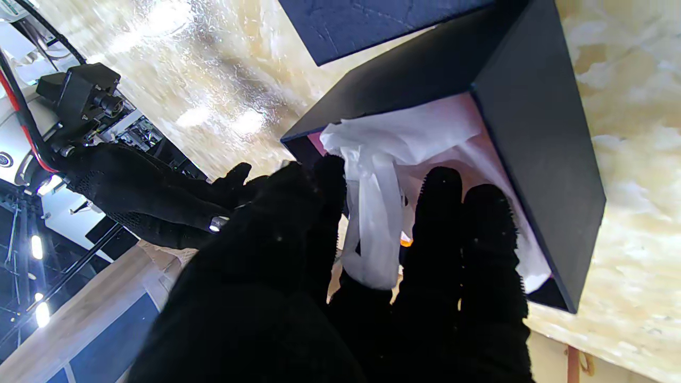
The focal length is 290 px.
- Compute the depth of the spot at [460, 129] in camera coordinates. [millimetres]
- 103 millimetres
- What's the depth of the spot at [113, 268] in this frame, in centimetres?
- 90 centimetres
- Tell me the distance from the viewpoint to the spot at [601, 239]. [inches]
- 8 inches
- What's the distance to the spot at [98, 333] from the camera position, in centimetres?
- 70 centimetres
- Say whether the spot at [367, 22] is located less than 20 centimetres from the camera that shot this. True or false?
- true
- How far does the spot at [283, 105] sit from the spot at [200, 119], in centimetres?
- 25 centimetres
